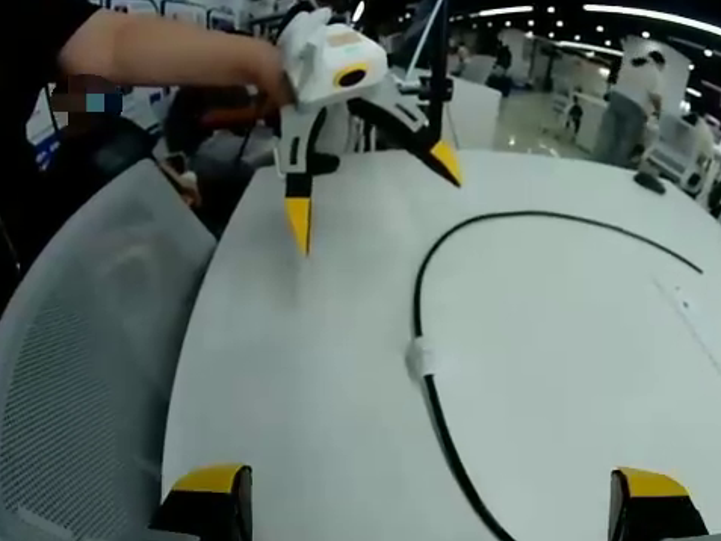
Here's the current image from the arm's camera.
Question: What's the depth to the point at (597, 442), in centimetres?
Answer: 16.6 centimetres.

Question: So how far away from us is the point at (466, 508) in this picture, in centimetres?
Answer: 15.2 centimetres.

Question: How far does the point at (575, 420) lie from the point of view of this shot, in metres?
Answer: 0.184 metres.

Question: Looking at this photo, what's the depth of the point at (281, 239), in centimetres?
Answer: 40.6 centimetres.

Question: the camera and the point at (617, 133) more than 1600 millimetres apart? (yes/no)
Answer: Yes.

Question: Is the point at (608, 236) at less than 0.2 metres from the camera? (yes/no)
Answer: No.

